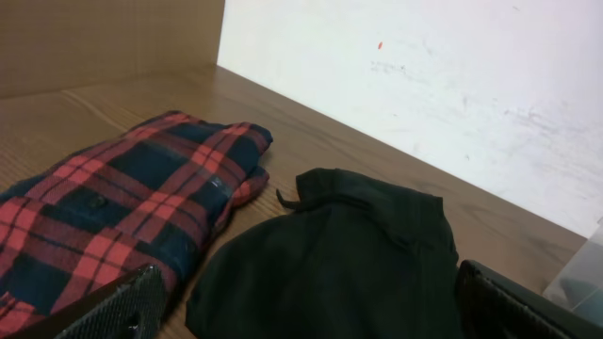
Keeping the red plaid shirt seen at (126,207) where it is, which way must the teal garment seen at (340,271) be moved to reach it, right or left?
left
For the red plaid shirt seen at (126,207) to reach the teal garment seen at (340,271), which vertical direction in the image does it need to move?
down
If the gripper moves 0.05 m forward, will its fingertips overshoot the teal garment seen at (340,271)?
no
